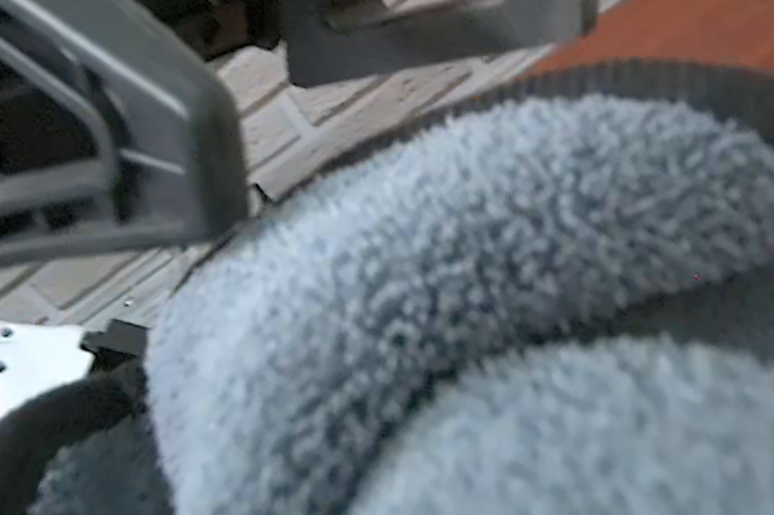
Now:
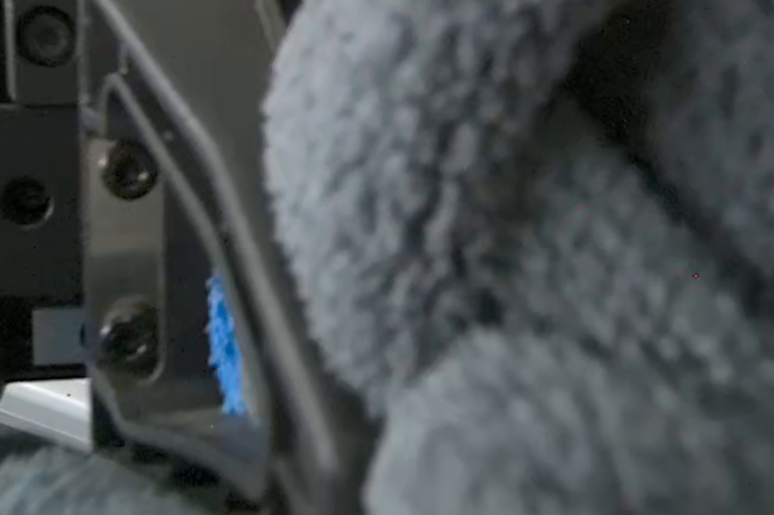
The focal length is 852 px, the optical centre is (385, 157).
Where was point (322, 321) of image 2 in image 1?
moved
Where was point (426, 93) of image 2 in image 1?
moved
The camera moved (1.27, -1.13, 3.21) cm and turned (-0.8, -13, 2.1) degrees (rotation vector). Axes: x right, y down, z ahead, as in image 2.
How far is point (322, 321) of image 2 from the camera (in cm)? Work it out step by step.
In image 1: it moved, so can't triangulate
Estimated depth ≈ 5.9 cm
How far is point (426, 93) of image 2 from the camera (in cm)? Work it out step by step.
In image 1: it moved, so can't triangulate
Estimated depth ≈ 5.3 cm
